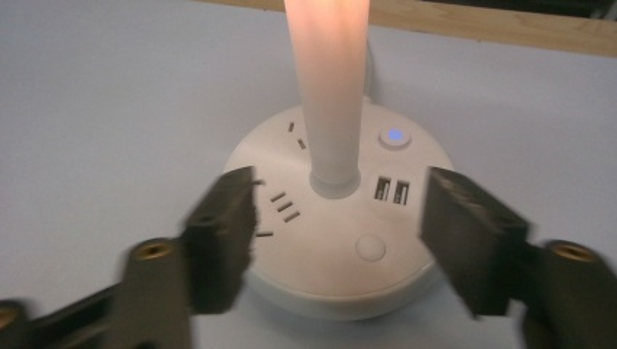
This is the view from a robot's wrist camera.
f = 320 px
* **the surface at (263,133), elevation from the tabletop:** 1 inch.
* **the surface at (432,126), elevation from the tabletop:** 0 inches.
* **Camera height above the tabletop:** 6 inches.
